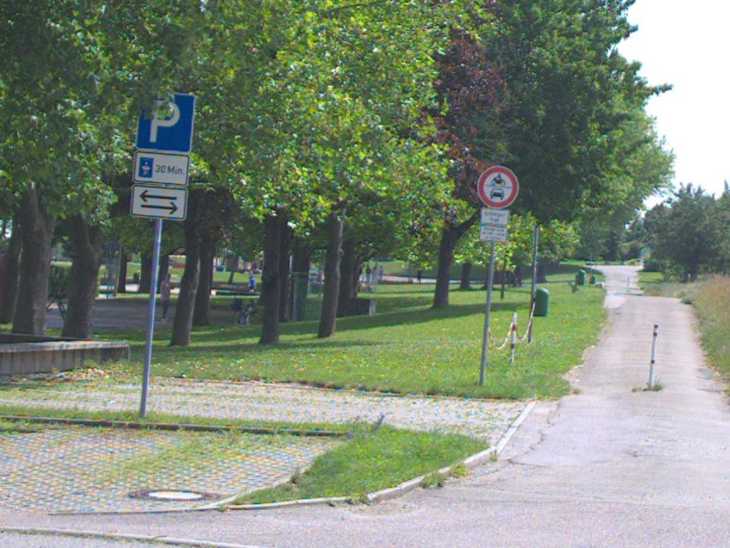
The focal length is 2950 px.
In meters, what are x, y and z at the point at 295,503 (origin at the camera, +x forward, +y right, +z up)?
(23.94, -0.57, -1.86)

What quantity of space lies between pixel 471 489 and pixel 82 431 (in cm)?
496

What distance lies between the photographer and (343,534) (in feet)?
68.8

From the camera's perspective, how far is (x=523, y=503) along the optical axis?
988 inches

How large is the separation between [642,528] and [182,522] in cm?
354

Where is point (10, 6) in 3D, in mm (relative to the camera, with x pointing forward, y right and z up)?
(25345, -3026, 2265)

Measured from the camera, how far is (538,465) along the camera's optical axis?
2867 cm

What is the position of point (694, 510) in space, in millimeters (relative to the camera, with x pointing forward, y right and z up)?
(23827, 2674, -1907)

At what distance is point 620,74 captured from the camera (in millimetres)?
78888

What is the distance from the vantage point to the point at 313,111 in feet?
156

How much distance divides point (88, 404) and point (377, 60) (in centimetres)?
1773

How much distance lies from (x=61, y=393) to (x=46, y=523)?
13.6 metres

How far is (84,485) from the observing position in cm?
2517

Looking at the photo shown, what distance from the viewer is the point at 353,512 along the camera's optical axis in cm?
2371

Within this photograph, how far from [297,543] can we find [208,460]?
7.04 metres

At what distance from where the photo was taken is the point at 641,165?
79.1m

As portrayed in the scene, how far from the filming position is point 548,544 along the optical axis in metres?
20.2
